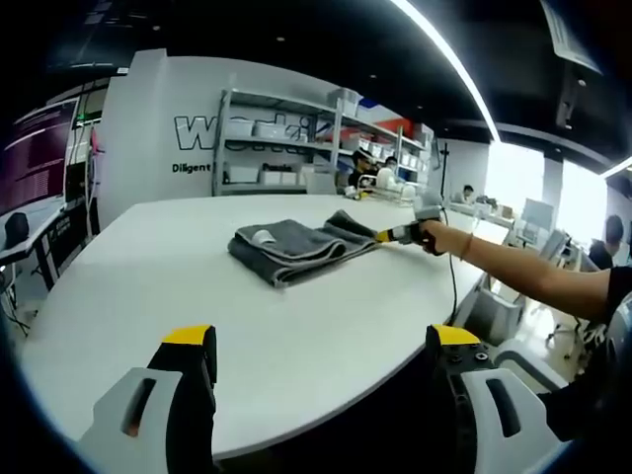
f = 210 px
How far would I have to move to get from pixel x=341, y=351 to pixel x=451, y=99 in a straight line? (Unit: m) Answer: About 4.69 m.
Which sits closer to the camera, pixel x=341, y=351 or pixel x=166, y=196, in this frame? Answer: That would be pixel x=341, y=351.
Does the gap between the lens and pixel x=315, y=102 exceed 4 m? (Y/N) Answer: N
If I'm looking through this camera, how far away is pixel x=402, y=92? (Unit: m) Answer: It's 3.08 m away.
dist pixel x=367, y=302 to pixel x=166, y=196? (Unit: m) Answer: That's roughly 2.80 m.
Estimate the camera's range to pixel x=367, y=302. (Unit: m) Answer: The depth is 0.29 m.
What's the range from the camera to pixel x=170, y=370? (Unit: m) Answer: Roughly 0.06 m from the viewpoint.
